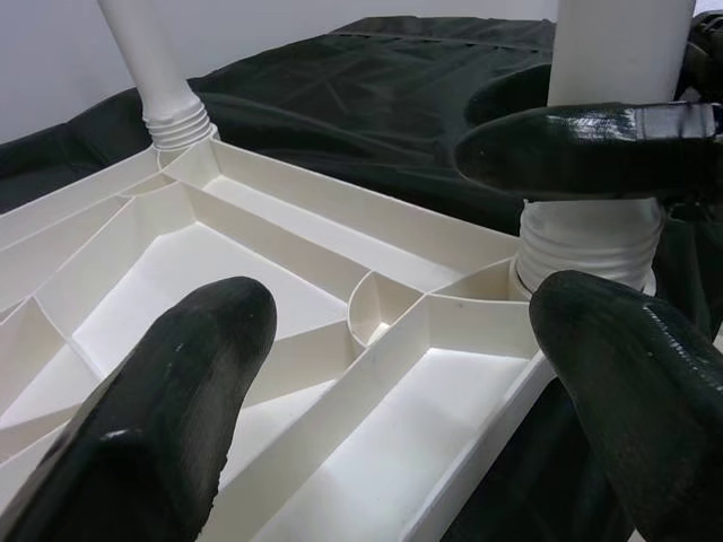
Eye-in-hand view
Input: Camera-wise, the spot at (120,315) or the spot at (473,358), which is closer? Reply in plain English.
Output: The spot at (473,358), by the look of it.
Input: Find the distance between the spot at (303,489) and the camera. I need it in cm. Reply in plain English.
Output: Maybe 16.3 cm.
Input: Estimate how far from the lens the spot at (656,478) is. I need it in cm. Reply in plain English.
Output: I'd estimate 6.4 cm.
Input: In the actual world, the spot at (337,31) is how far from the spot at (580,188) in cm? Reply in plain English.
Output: Roughly 72.0 cm.
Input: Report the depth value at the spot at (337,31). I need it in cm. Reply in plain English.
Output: 73.3 cm, roughly.
